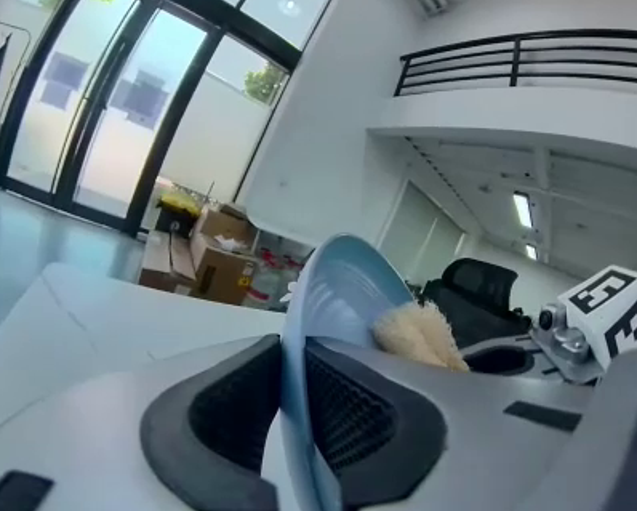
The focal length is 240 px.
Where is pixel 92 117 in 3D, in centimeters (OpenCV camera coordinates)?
(-211.1, -123.7, 144.1)

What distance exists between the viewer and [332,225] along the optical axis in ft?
10.400

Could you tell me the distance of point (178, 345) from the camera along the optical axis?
0.347m

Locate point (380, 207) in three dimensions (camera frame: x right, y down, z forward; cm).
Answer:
(94.0, -71.0, 358.7)

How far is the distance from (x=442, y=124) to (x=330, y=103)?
1.281 m

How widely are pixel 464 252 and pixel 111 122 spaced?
279.94 inches

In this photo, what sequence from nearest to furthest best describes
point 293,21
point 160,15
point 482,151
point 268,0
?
point 160,15, point 268,0, point 293,21, point 482,151

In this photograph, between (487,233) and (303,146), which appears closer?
(303,146)

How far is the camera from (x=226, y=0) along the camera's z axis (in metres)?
1.628

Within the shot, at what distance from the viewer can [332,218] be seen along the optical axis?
3.132 meters

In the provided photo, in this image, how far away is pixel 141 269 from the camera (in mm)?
1326

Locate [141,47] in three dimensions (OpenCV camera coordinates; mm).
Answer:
(-1683, -1990, 1427)

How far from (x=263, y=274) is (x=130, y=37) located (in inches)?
104.63

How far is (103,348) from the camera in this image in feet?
0.816

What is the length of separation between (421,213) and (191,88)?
163.21 inches

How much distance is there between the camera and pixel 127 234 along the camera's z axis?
206.5 cm

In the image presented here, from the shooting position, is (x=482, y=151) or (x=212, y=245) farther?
(x=482, y=151)

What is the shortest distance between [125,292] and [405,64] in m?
4.059

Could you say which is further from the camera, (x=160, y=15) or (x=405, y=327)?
(x=160, y=15)

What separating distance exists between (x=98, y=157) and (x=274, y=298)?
7.287 ft

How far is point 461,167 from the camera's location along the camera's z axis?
10.988 feet

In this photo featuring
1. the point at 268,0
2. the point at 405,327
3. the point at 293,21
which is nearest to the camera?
the point at 405,327

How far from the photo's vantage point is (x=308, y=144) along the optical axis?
2561 millimetres
